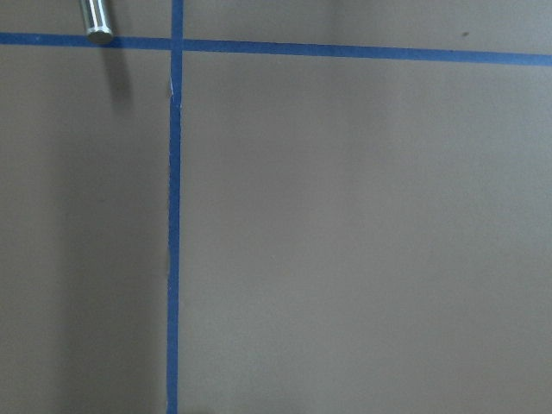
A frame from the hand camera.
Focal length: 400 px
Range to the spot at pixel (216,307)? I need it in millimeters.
362 millimeters
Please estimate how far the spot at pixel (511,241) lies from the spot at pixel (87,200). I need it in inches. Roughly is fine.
15 inches
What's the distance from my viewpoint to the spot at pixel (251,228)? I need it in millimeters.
361 millimeters
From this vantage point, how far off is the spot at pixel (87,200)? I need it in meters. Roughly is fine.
0.35 meters
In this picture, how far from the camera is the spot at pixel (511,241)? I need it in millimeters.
377 millimeters
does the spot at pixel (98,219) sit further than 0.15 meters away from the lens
yes
